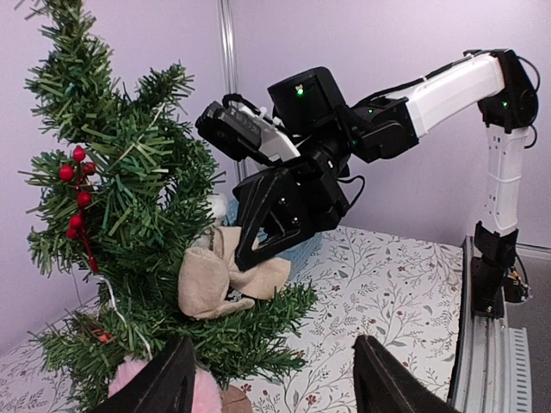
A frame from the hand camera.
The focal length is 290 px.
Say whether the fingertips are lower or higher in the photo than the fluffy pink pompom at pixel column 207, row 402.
higher
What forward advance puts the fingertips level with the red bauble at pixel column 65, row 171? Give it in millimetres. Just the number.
63
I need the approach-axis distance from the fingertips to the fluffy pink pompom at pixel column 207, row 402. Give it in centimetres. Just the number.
0.7
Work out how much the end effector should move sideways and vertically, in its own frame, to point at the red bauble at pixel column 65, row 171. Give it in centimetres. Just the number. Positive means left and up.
+11.3, +4.6
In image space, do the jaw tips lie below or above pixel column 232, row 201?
below
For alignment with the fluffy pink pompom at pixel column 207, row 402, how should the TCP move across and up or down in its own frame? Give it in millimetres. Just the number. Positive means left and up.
+34, -61
